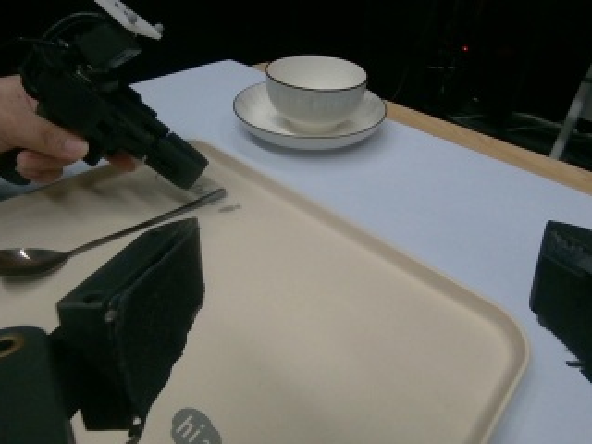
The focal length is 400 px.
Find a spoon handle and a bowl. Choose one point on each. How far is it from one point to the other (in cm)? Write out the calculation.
Spoon handle: pixel (217, 193), depth: about 37.3 cm
Bowl: pixel (326, 91), depth: about 40.8 cm
Gap in the image plane: about 14.6 cm
Depth gap = 40.8 - 37.3 = 3.5 cm
Straight-line distance = sqrt(gap in the image plane^2 + depth gap^2) = sqrt(14.6^2 + 3.5^2) = 15.0 cm
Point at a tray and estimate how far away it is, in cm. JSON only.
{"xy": [350, 350], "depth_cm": 24.9}
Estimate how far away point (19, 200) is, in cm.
33.5
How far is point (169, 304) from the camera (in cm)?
7.6
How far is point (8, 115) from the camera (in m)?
0.29
